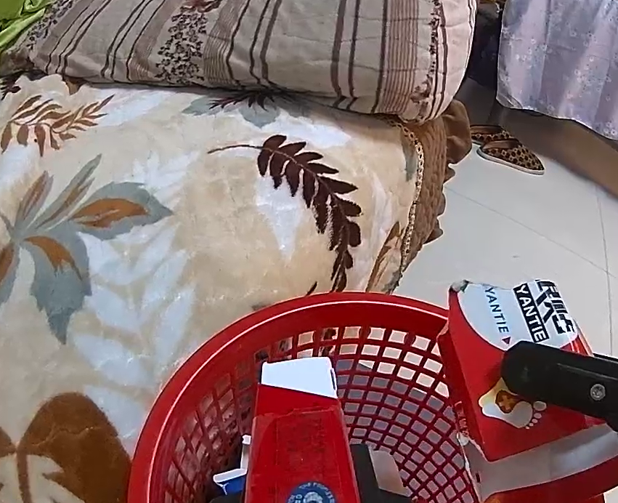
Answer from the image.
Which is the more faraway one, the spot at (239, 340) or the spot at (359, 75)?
the spot at (359, 75)

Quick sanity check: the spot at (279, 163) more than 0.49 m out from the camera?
no

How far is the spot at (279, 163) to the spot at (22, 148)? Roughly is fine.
0.22 m

